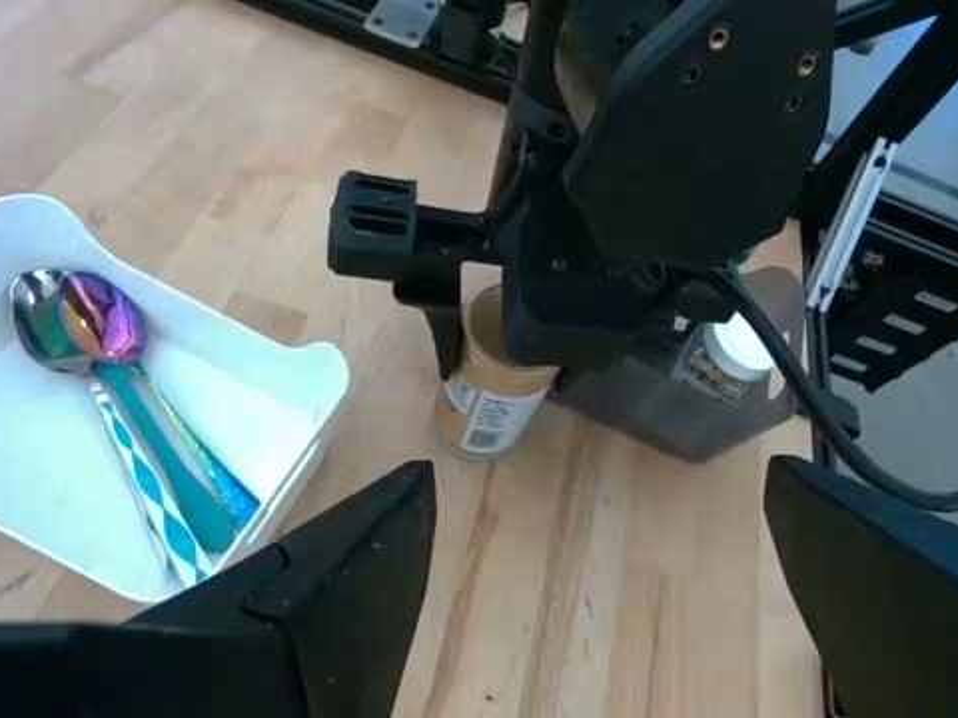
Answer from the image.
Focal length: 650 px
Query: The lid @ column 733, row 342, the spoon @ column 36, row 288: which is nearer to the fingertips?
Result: The lid
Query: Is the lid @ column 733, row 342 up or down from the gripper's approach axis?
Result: Down
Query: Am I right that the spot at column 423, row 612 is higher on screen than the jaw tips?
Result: No
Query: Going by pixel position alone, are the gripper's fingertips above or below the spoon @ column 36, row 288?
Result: Below
